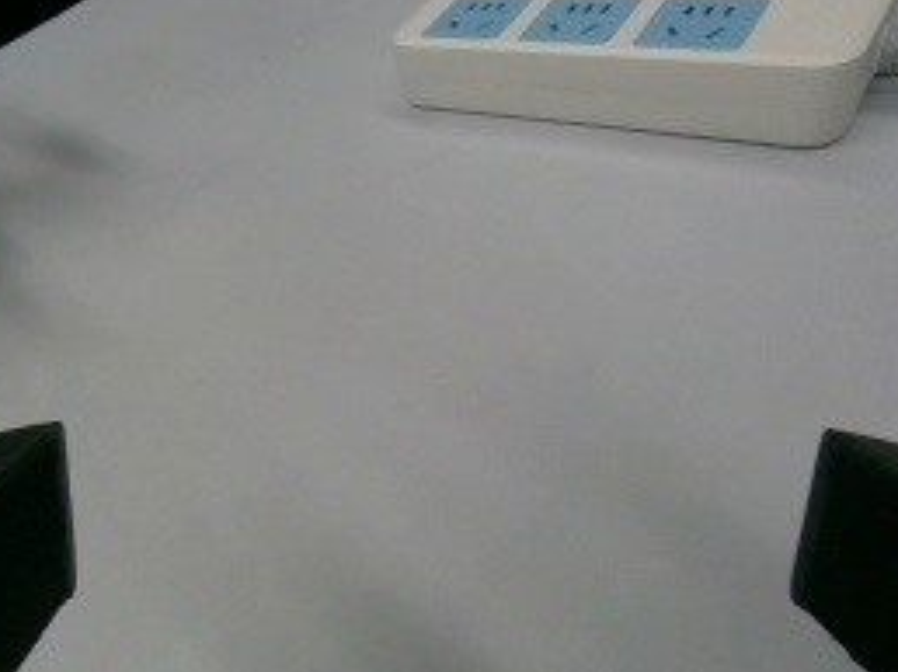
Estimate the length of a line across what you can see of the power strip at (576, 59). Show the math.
Actual size ≈ 16.0 cm
Edge pixels: (398, 59), (875, 59)
Size in pixels = 875 - 398 = 477 px
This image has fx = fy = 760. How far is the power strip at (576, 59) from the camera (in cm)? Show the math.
Depth = focal length · actual size / size in pixels = 760 · 16.0 / 477 = 25.5 cm
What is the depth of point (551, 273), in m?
0.233
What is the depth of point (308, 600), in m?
0.186
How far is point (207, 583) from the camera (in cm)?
19.8
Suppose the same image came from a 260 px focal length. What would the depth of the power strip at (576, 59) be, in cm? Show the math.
Depth = focal length · actual size / size in pixels = 260 · 16.0 / 477 = 8.7 cm
